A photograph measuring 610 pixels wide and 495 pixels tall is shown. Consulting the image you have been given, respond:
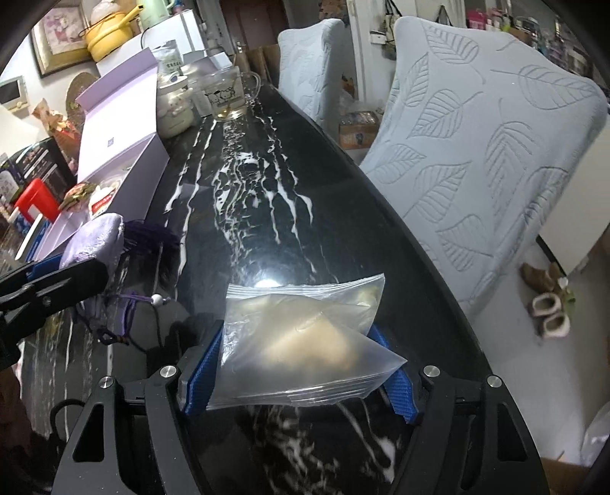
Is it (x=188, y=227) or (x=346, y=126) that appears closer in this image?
(x=188, y=227)

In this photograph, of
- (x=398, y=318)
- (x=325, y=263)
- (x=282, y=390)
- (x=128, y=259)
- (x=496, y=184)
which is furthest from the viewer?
(x=496, y=184)

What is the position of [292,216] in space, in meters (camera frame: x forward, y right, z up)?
(0.194, -0.006, 0.037)

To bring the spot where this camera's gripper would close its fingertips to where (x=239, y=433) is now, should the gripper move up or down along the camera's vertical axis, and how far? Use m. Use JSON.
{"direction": "down", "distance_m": 0.062}

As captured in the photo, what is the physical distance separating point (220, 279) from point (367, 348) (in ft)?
0.40

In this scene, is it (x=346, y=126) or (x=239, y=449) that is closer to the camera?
(x=239, y=449)

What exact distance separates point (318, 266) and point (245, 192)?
120mm

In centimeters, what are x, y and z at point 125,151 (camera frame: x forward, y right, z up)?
(29.9, -31.2, 19.3)

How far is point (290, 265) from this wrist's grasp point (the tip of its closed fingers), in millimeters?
49

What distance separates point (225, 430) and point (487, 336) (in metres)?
0.46

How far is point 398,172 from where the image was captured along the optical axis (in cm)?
41.5

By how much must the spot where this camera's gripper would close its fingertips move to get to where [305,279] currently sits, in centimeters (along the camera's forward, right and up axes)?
(2.7, 0.2, 2.3)

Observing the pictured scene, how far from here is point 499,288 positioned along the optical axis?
0.28 meters

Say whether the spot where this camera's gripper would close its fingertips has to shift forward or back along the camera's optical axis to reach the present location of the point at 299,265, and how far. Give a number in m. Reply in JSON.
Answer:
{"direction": "forward", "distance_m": 0.034}

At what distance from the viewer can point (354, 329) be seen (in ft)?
0.31

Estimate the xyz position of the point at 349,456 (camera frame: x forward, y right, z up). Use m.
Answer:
(0.087, 0.025, -0.101)

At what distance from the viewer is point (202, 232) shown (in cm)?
20.4

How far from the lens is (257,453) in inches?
3.72

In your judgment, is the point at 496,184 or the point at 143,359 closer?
the point at 143,359

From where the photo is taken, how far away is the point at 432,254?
14.25 inches

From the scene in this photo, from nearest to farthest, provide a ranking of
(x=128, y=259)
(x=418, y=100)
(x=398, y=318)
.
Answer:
(x=398, y=318), (x=128, y=259), (x=418, y=100)

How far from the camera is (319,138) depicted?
0.28m

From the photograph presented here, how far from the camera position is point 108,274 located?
9.3cm

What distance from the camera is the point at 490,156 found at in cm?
23.6

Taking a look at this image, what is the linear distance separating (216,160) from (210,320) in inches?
9.25

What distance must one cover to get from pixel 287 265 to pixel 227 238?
0.06m

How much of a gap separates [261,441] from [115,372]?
0.443ft
